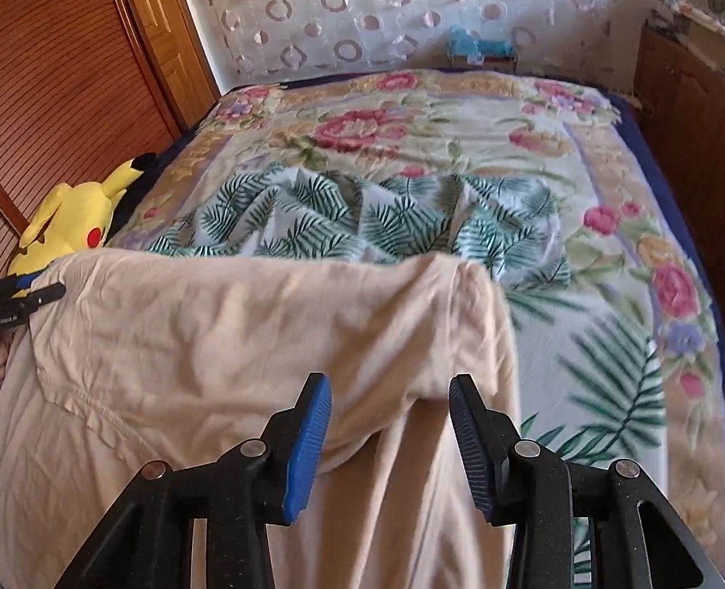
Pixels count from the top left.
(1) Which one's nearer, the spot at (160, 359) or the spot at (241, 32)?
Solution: spot at (160, 359)
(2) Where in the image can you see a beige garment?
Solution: (224, 329)
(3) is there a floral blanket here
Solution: Yes
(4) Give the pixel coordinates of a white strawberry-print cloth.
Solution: Not in frame
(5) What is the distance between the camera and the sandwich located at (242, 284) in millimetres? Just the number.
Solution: Not in the image
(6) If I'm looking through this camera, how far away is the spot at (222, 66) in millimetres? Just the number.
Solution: 1691
